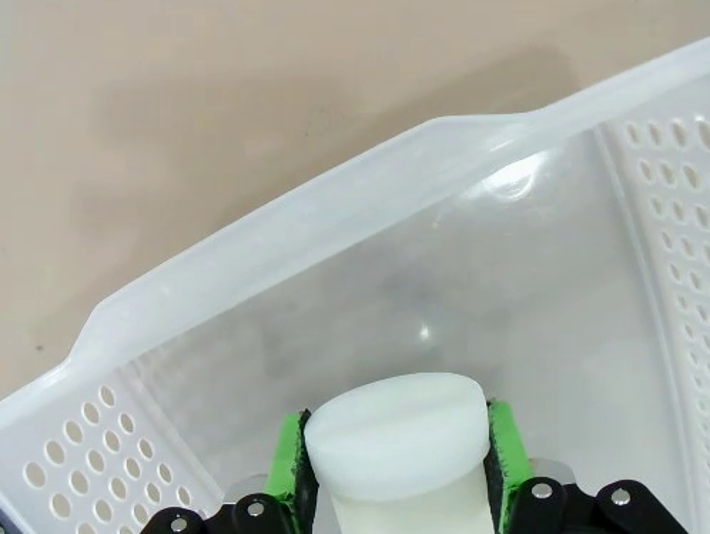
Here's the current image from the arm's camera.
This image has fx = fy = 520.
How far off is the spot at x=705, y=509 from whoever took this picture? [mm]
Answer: 187 millimetres.
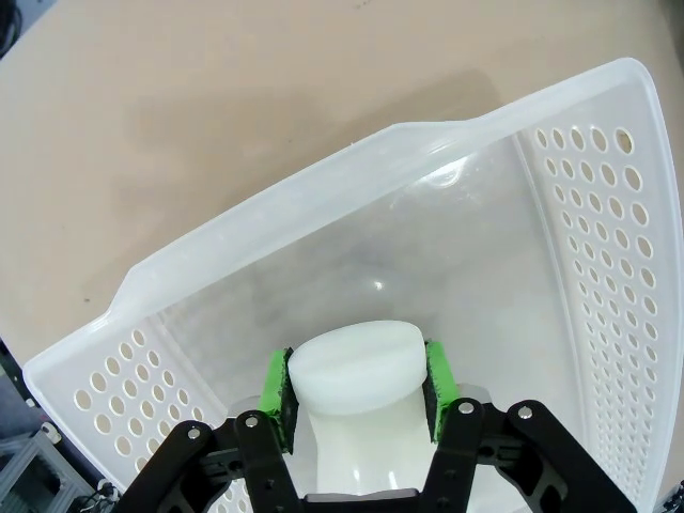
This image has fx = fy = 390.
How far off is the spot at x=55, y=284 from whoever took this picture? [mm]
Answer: 165 millimetres.
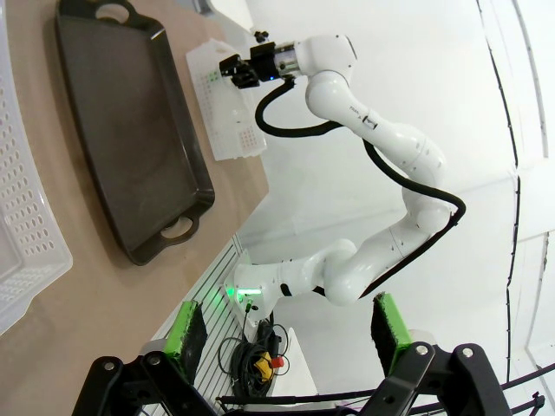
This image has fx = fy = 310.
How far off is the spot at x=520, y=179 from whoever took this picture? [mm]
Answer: 1429 millimetres.
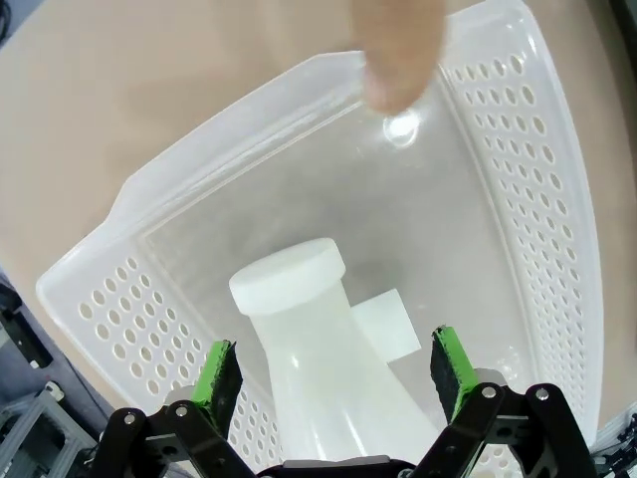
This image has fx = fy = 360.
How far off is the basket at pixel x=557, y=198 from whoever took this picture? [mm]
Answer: 125 millimetres.
